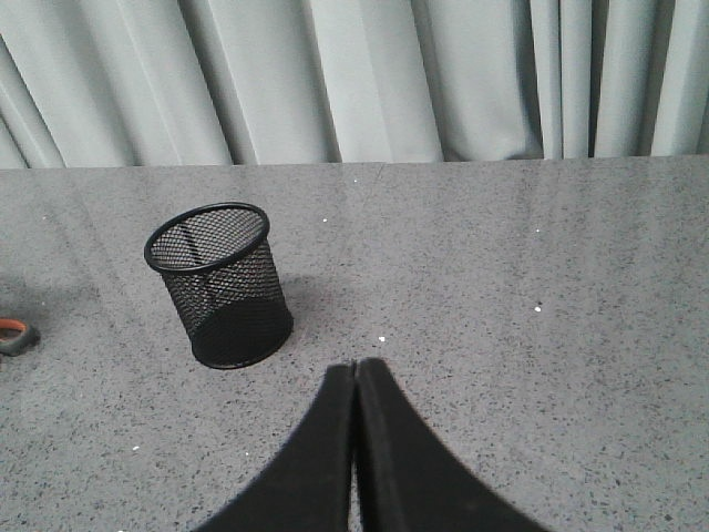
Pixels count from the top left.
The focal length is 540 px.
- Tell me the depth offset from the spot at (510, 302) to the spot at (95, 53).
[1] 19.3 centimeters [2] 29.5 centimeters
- [2]
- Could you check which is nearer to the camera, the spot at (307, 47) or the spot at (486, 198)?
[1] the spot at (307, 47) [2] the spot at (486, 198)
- [2]
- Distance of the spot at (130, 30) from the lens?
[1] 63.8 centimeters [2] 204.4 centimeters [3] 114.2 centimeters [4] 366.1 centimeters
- [1]
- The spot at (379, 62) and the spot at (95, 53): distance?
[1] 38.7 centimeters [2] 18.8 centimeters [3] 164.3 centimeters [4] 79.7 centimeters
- [1]
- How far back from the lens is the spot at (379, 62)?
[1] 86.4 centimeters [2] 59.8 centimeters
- [2]
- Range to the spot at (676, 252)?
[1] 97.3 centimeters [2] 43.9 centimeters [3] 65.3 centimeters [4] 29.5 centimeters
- [2]
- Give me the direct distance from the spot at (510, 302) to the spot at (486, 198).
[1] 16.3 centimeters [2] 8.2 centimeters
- [1]
